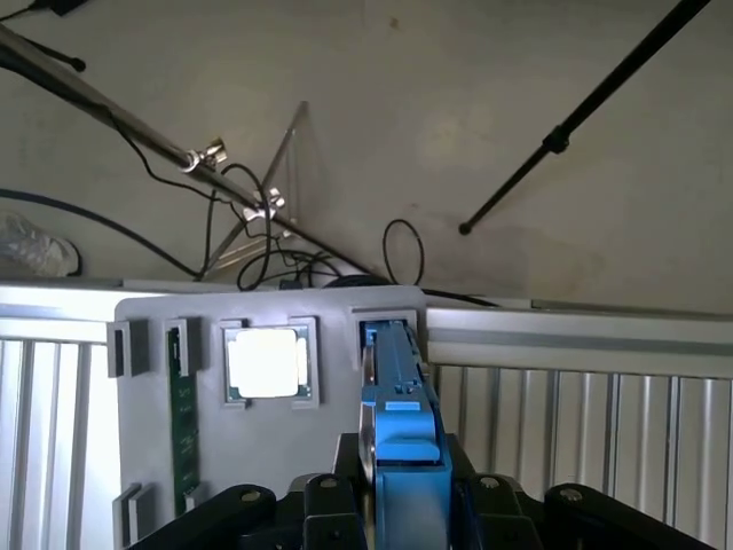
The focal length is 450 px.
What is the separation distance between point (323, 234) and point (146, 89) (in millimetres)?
605

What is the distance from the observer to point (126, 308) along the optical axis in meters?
0.233

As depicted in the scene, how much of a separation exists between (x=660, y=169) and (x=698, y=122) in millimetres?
156

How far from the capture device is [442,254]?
1.128 m

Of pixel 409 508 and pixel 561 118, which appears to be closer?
pixel 409 508

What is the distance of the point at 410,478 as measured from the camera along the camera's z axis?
10.5 cm

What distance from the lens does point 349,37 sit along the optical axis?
3.786ft

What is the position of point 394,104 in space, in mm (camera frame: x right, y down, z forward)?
(74, -447, 1146)

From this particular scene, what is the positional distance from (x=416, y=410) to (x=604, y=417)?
241mm

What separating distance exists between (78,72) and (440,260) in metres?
1.062

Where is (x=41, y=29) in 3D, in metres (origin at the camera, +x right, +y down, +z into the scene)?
(-0.860, -0.667, 1.185)

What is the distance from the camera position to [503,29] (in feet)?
3.782

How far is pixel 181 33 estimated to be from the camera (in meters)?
1.168

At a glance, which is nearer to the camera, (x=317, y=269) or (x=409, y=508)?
(x=409, y=508)

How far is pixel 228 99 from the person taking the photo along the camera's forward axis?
1.156 metres

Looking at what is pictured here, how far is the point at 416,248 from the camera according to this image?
1.128 metres

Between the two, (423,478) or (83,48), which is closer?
(423,478)
